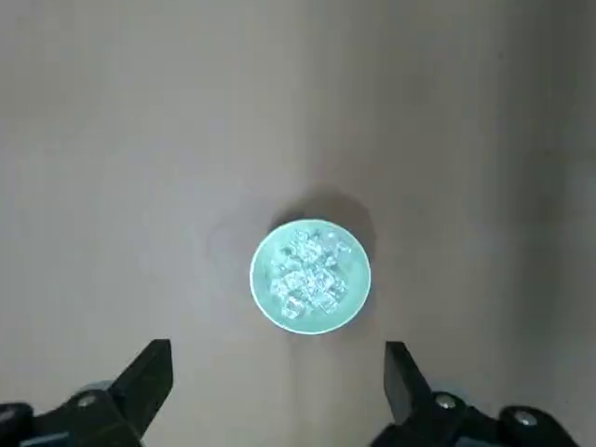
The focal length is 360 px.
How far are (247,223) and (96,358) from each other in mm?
280

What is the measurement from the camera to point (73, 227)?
17.65 inches

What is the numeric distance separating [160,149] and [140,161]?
0.097 feet

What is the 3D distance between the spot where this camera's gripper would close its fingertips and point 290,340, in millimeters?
334

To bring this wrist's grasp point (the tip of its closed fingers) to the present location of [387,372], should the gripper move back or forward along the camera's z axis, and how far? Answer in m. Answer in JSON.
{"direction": "back", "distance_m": 0.023}

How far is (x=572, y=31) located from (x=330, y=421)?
0.563 m

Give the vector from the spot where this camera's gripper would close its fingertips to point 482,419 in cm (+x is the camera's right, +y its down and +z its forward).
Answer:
(5.8, 0.1, -5.9)

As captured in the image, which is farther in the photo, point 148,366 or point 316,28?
point 316,28

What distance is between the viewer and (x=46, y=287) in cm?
46.3

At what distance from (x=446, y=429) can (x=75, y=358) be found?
1.759 ft

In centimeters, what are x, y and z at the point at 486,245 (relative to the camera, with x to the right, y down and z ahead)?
(23.4, 2.1, 45.0)

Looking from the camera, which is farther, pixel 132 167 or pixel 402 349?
pixel 132 167

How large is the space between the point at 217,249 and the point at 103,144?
18.3 centimetres

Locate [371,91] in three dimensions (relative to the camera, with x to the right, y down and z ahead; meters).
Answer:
(0.083, -0.158, 0.416)

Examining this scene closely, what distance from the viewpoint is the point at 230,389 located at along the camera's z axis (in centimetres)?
49.0

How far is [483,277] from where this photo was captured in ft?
1.501

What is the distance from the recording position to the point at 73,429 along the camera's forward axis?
0.271ft

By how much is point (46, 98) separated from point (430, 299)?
0.527m

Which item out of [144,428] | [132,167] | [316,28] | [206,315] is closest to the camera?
[144,428]

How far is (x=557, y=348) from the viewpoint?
18.70 inches

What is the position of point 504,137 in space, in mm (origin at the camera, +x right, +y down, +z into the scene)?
(243, -108, 425)

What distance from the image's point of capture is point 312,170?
43.4 centimetres

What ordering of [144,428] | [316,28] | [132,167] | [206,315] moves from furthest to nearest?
1. [206,315]
2. [132,167]
3. [316,28]
4. [144,428]

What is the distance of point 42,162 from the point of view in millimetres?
433

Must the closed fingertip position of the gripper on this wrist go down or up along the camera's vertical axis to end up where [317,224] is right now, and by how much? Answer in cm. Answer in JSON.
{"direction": "up", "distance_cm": 5.5}

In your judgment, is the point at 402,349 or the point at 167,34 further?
the point at 167,34

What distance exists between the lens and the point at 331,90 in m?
0.416
